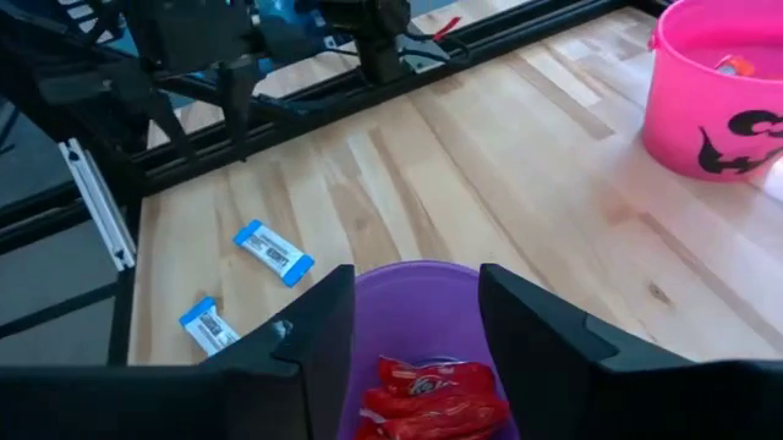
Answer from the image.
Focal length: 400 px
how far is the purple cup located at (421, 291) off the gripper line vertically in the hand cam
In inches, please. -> 2.9 inches down in the wrist view.
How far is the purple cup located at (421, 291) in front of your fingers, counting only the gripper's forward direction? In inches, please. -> 4.7 inches ahead.
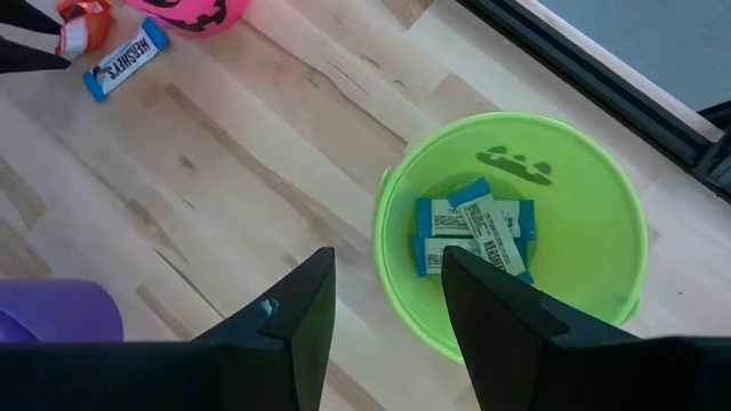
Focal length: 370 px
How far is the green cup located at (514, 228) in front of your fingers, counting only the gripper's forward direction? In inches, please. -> 7.0 inches ahead.
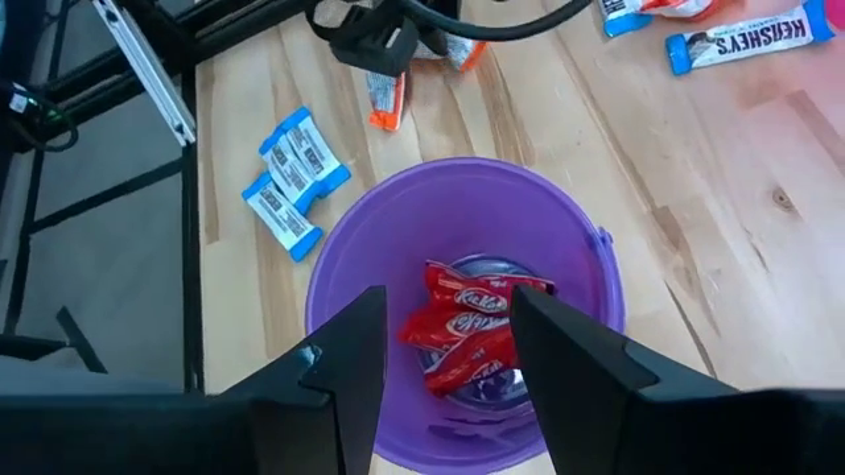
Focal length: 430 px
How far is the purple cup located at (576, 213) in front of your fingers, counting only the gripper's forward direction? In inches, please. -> 3.3 inches ahead.
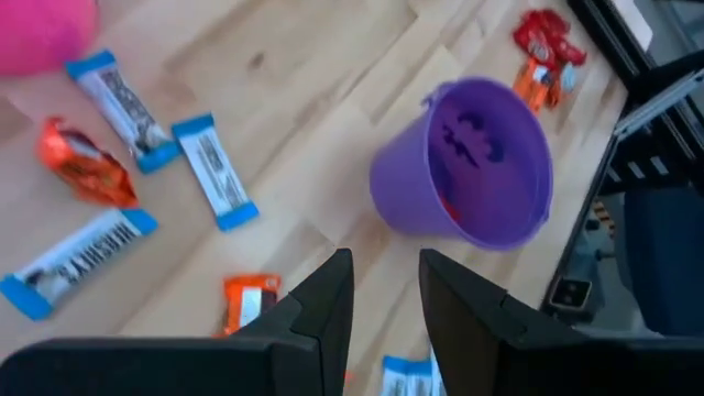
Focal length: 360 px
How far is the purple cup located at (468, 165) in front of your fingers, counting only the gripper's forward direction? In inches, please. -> 11.3 inches ahead.
